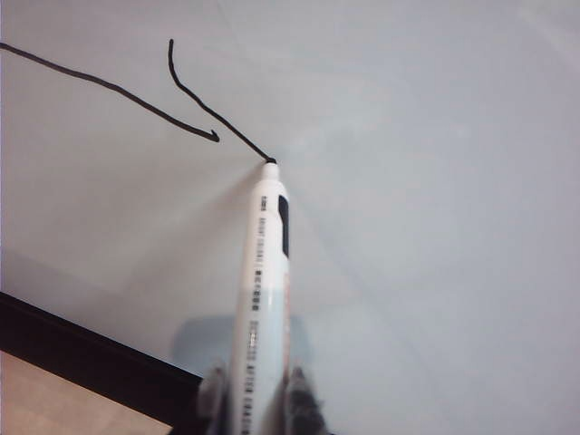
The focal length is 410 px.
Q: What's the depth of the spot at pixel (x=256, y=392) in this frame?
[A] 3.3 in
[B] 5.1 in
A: [A]
